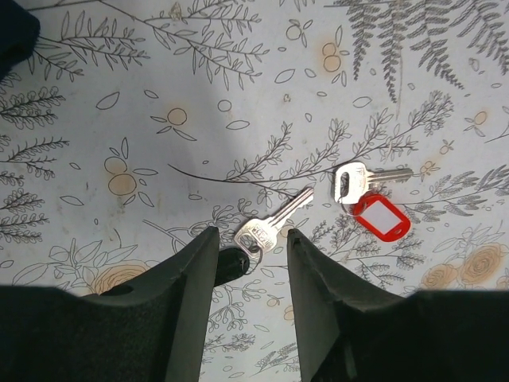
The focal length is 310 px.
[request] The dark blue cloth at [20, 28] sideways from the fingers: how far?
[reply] Roughly 0.075 m to the left.
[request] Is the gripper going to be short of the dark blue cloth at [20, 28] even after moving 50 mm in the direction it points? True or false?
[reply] False.
